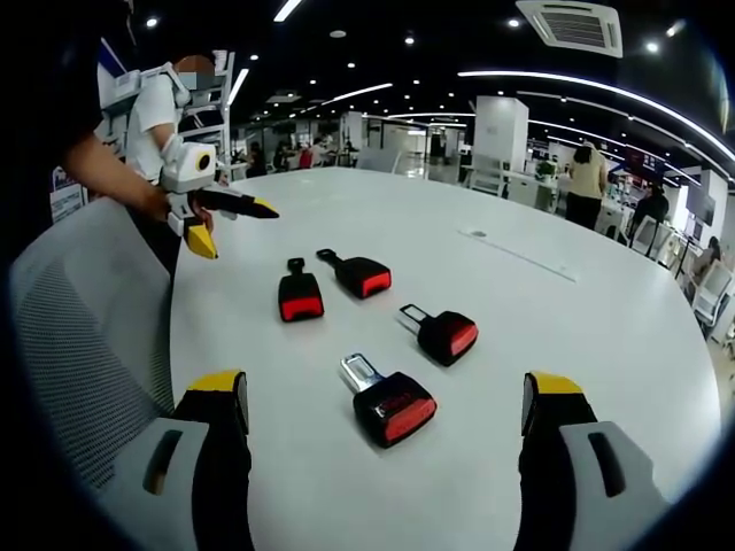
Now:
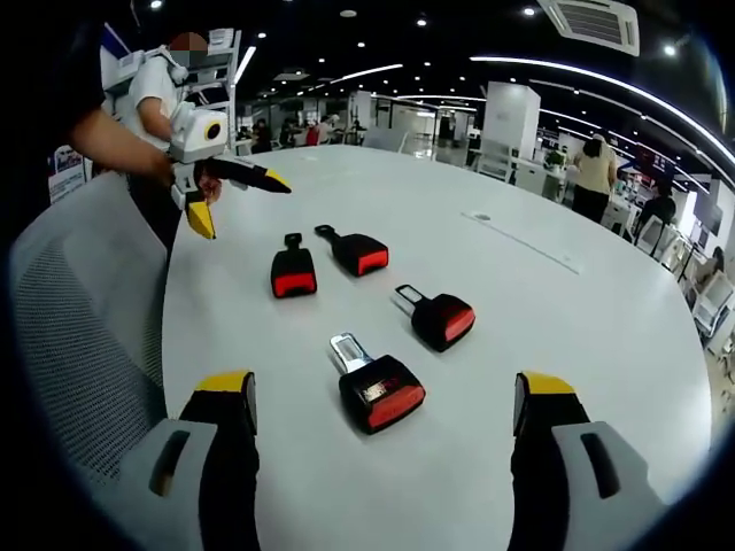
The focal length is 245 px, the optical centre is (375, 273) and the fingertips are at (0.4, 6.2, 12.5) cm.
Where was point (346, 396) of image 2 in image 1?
[360, 413]
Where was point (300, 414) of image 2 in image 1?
[315, 433]
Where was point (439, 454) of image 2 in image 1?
[452, 462]
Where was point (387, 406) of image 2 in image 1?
[401, 420]
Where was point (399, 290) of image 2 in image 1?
[403, 310]
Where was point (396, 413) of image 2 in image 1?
[410, 427]
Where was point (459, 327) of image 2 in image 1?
[464, 342]
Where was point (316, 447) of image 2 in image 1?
[333, 463]
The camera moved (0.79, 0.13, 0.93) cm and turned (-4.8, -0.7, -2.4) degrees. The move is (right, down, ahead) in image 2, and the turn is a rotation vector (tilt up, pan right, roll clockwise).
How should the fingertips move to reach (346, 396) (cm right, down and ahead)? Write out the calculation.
In image 1: (360, 413)
Lens distortion: too large to triangulate
Depth ~ 15.7 cm
Right of the camera ~ -2.1 cm
Down from the camera ~ 8.7 cm
From the fingertips = (right, down, depth) - fingertips = (-2.1, 8.7, 15.7) - (0.4, 6.2, 12.5) = (-2.5, 2.5, 3.2) cm
Between the fingers? no
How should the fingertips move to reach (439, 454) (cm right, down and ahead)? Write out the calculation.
In image 1: (452, 462)
Lens distortion: too large to triangulate
Depth ~ 13.4 cm
Right of the camera ~ 4.5 cm
Down from the camera ~ 12.7 cm
From the fingertips = (right, down, depth) - fingertips = (4.5, 12.7, 13.4) - (0.4, 6.2, 12.5) = (4.1, 6.5, 0.9) cm
Between the fingers? no
